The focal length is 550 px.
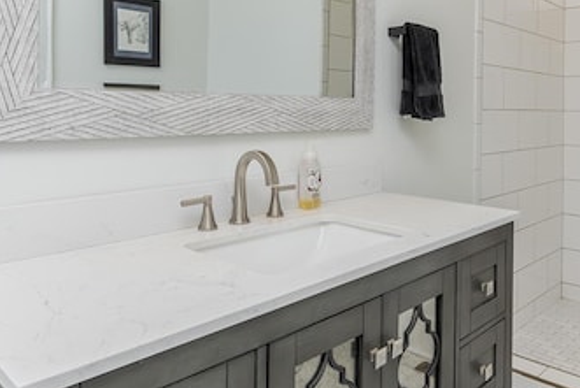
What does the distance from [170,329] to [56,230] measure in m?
0.49

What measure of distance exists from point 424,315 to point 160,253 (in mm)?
560

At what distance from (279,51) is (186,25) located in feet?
0.95

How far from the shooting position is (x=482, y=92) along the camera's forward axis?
7.32 ft

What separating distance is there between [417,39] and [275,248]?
2.89ft

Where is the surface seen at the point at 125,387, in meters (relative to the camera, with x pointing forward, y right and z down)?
(0.72, -0.19, 0.23)

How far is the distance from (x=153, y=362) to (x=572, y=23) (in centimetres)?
295

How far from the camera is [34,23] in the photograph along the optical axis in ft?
3.51

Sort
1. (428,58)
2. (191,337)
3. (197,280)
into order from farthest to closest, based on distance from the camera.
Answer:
(428,58)
(197,280)
(191,337)

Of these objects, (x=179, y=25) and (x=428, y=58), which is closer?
(x=179, y=25)

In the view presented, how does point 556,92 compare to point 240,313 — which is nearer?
point 240,313

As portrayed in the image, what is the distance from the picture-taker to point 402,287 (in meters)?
1.10

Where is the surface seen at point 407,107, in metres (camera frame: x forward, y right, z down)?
(1.78, 0.40, -0.29)

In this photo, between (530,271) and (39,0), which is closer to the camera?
(39,0)

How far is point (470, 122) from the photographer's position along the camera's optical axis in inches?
86.4

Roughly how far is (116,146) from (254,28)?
0.48m

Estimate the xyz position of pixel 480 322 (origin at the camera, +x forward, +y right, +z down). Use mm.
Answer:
(1335, 473, 312)

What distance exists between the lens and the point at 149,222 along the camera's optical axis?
1265 mm

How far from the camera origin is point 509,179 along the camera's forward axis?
2459 mm

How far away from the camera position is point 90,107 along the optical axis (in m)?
1.15

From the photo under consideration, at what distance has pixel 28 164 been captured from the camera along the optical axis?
3.65ft

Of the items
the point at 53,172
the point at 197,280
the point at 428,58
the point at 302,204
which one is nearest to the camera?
the point at 197,280

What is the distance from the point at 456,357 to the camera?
1.26 metres
